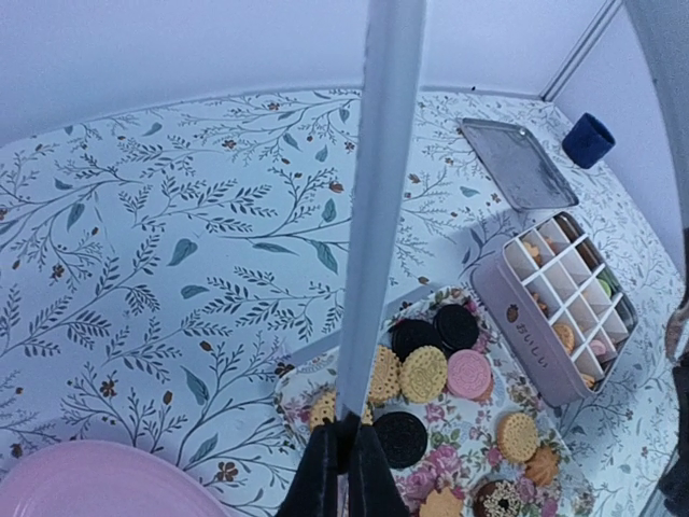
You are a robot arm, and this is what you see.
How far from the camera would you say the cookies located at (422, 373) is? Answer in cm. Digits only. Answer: 27.8
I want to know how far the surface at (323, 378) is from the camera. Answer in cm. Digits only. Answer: 27.6
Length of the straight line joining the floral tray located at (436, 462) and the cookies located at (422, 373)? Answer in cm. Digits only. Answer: 7.8
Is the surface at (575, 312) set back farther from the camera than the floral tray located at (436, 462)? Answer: yes
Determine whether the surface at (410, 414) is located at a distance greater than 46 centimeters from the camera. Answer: no
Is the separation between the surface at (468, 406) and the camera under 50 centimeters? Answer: yes
